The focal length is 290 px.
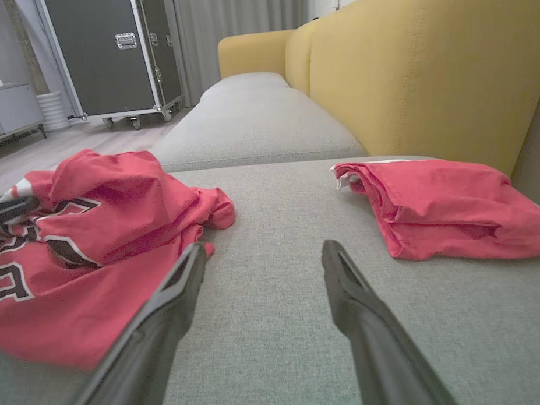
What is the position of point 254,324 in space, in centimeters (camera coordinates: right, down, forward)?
(-1.2, 8.9, 20.4)

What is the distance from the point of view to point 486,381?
0.540ft

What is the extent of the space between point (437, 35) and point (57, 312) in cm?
69.4

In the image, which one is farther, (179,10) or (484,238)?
(179,10)

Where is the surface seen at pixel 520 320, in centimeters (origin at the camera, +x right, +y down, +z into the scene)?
(17.9, 8.4, 19.9)

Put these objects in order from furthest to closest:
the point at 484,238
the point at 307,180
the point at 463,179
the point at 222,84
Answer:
1. the point at 222,84
2. the point at 307,180
3. the point at 463,179
4. the point at 484,238

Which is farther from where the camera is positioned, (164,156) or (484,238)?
(164,156)

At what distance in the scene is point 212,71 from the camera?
3495 mm

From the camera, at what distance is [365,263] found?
0.253m

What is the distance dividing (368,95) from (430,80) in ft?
0.593

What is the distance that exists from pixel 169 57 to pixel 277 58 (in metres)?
1.159

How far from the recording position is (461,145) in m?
0.636

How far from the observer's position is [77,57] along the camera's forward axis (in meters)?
2.360

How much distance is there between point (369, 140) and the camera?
74.6 centimetres

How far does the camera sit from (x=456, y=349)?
182mm

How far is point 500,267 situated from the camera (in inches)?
9.59

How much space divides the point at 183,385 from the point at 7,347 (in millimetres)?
117

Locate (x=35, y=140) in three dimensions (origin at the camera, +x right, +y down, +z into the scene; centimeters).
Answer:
(-217.5, -57.7, 259.8)

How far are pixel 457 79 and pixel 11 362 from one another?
29.89 inches

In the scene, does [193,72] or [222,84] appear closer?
[222,84]

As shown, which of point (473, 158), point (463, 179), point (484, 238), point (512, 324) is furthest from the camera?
point (473, 158)

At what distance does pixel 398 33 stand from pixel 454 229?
0.510 metres

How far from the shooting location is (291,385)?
16.8 centimetres
